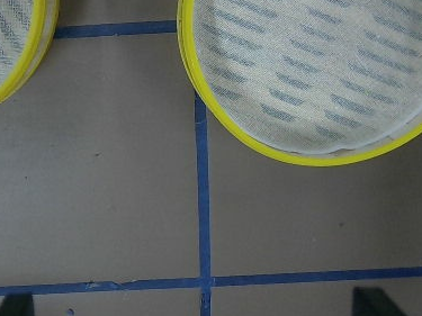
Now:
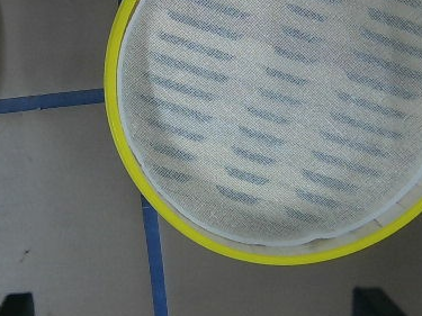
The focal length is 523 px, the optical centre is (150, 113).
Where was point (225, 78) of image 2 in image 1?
[275, 14]
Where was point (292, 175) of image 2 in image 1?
[323, 99]
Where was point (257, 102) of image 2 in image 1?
[299, 36]
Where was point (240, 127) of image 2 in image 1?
[284, 56]
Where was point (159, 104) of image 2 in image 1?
[219, 33]
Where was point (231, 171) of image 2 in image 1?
[273, 93]
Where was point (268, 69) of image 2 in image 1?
[311, 9]
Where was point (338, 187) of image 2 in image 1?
[359, 110]
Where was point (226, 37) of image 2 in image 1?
out of view
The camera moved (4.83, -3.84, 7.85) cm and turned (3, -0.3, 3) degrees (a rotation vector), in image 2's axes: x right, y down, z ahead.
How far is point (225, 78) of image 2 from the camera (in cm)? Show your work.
In image 1: (275, 14)
Lens distortion: small
Corrected for the turn = (275, 14) rotated by (-3, 0.3, -3) degrees = (272, 36)
Parallax in x = 272 − 225 = 47 px
Pixels from centre = 272 − 150 = 122 px
Depth = (focal length × move right − pixels from centre × move ahead) / parallax = (523 × 4.83 − 122 × 7.85) / 47 = (2526.09 − 957.7) / 47 = 1568.39 / 47 = 33.4 cm
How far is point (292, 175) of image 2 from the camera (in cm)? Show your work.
In image 1: (323, 99)
Lens distortion: small
Corrected for the turn = (323, 99) rotated by (-3, 0.3, -3) degrees = (326, 117)
Parallax in y = 117 − 175 = -58 px
Pixels from centre = 117 − 113 = 4 px
Depth = (focal length × move down − pixels from centre × move ahead) / parallax = (523 × (-3.84) − 4 × 7.85) / (-58) = (-2008.32 − 31.4) / (-58) = -2039.72 / (-58) = 35.2 cm
